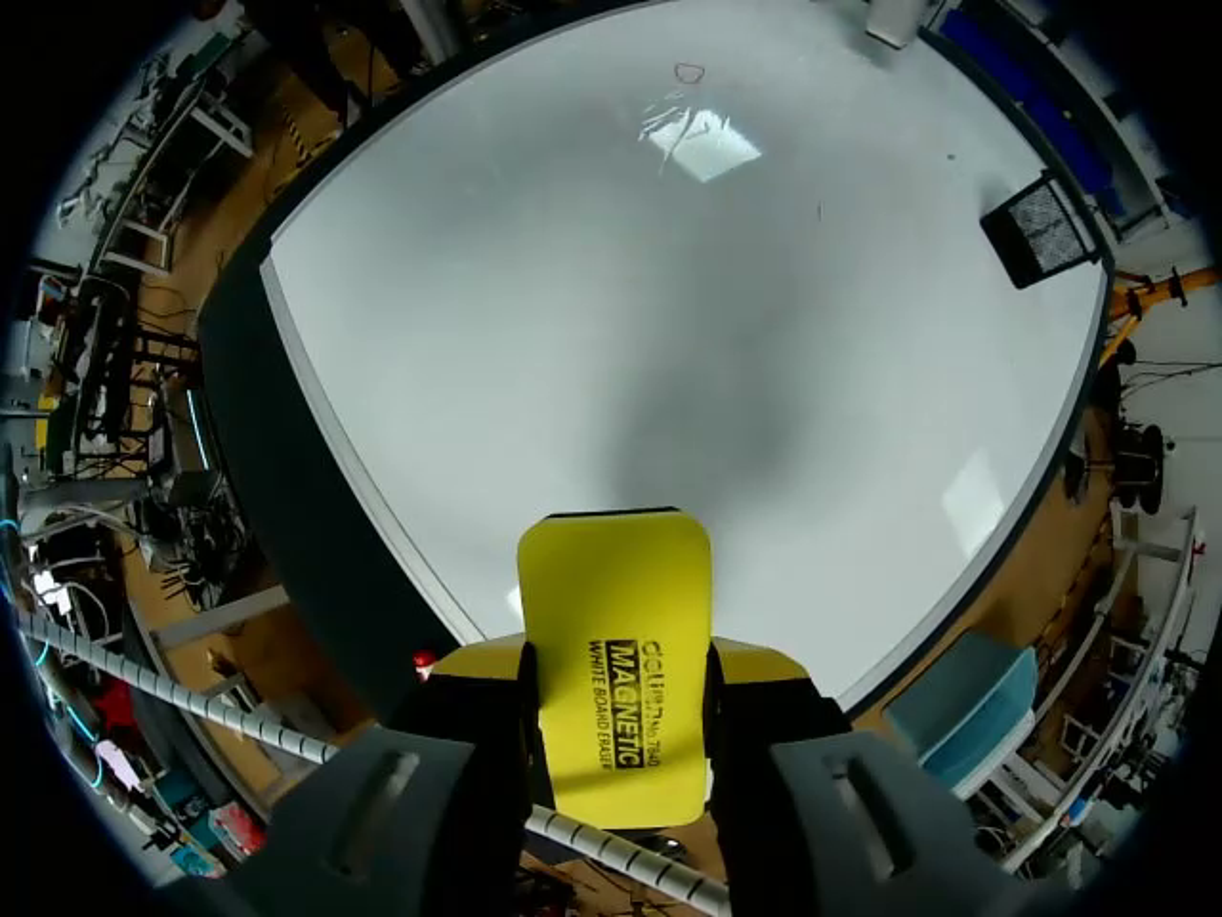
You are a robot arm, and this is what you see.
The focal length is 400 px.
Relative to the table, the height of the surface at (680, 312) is 0.000 metres.
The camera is 0.208 metres above the table.
